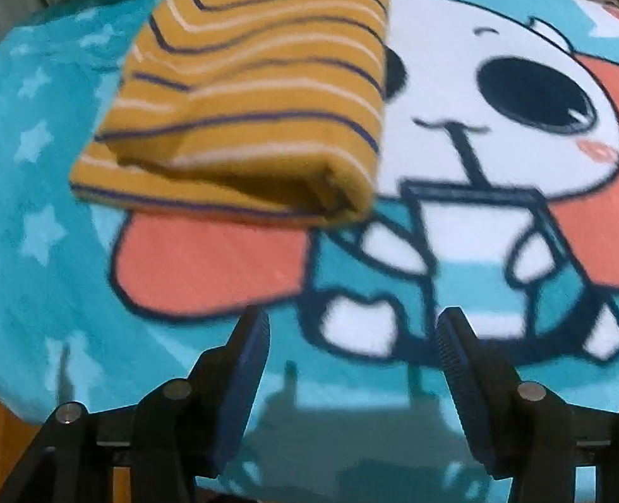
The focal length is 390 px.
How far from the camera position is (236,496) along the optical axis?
0.175 meters

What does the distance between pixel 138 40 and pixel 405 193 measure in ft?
0.741

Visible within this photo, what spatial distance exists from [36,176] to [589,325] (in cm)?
43.4

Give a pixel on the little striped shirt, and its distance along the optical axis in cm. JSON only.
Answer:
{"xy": [245, 95], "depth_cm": 19.9}

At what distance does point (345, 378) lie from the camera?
0.193m

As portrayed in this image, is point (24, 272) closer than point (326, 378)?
No

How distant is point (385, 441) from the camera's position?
6.98 inches

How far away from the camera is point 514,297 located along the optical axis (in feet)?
0.647

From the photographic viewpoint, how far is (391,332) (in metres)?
0.200

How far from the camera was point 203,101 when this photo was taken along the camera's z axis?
20.6 cm

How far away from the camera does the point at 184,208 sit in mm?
233

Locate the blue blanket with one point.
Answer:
(11, 234)

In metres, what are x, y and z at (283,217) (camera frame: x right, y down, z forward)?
(-0.015, -0.020, 0.224)

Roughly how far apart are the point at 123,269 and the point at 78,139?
0.147 m

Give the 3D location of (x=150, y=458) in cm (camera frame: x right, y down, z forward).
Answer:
(-3.1, 4.0, 6.2)

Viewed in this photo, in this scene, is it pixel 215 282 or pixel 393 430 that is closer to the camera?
pixel 393 430

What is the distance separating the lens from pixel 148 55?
225 mm

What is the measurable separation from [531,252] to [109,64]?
40.6cm

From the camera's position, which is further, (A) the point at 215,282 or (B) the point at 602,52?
(B) the point at 602,52
